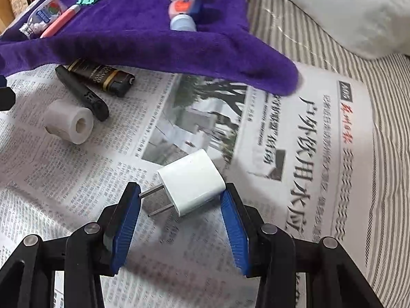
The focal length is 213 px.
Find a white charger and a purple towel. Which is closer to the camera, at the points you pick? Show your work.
White charger: pixel (194, 187), depth ~ 10.8 cm
Purple towel: pixel (125, 37), depth ~ 15.7 cm
Compare the depths: 10.8 < 15.7
Closer to the camera: white charger
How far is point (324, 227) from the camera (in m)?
0.106
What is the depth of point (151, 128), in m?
0.156
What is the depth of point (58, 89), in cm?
19.0
